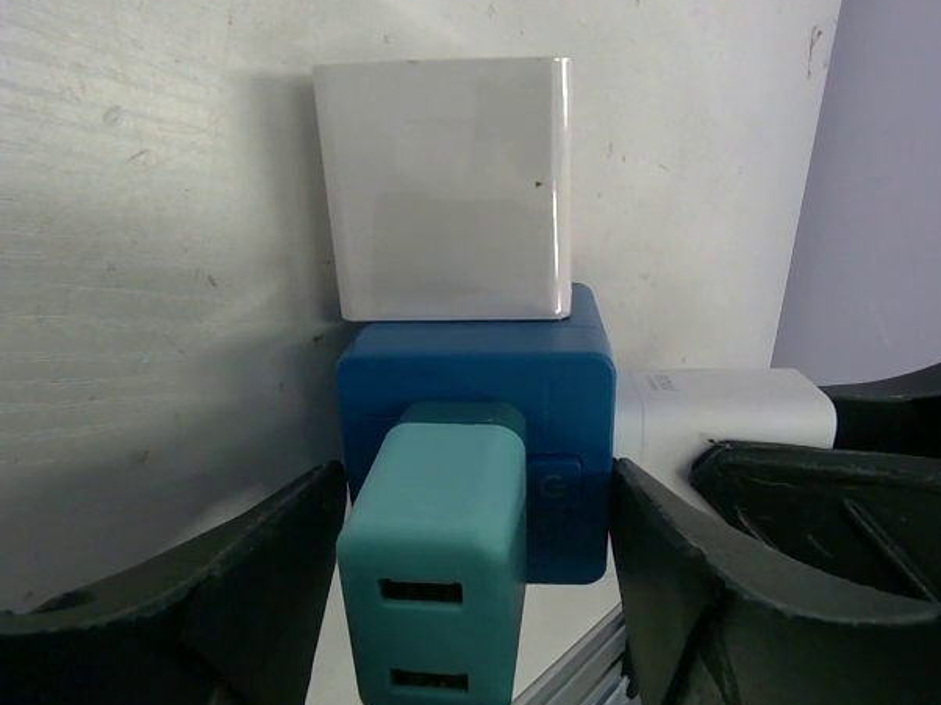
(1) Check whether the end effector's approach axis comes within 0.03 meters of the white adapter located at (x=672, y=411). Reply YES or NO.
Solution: NO
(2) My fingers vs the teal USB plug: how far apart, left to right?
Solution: Left by 0.004 meters
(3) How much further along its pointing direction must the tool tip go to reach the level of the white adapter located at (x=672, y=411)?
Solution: 0.010 meters
